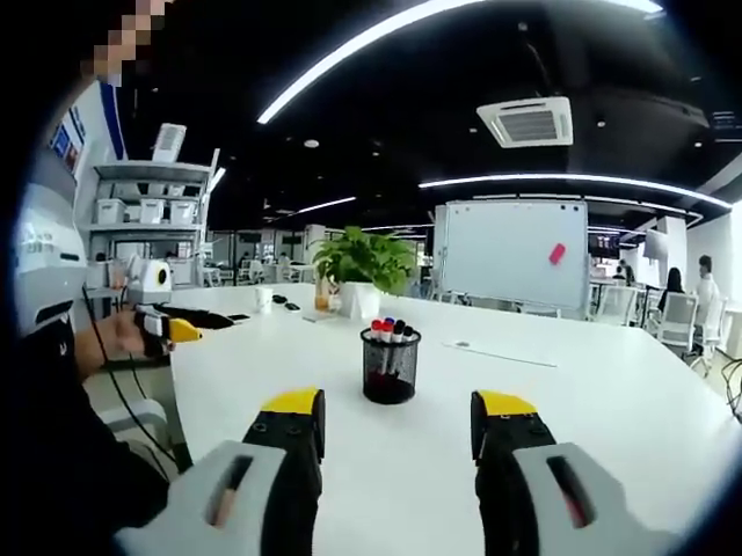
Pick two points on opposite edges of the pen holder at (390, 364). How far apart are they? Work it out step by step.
True size ≈ 7.4 cm
Opposite edges: (363, 366), (415, 368)
Size in the image = √((415 − 363)² + (368 − 366)²) = 52 px
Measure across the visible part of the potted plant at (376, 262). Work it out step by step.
True size ≈ 27.4 cm
Opposite edges: (339, 285), (404, 245)
Size in the image = √((404 − 339)² + (285 − 245)²) = 76 px
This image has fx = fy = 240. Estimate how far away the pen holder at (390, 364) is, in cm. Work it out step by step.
Distance from the camera = focal length × true size ÷ size in the image = 240 × 7.4 ÷ 52 = 34.2 cm
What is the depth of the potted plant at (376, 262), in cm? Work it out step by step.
Distance from the camera = focal length × true size ÷ size in the image = 240 × 27.4 ÷ 76 = 86.5 cm
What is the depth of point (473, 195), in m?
4.62
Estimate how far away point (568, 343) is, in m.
0.56
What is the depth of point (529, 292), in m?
1.20
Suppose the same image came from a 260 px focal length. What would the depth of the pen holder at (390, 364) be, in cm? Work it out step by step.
Distance from the camera = focal length × true size ÷ size in the image = 260 × 7.4 ÷ 52 = 37.0 cm
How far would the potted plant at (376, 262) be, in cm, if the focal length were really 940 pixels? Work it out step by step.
Distance from the camera = focal length × true size ÷ size in the image = 940 × 27.4 ÷ 76 = 338.9 cm
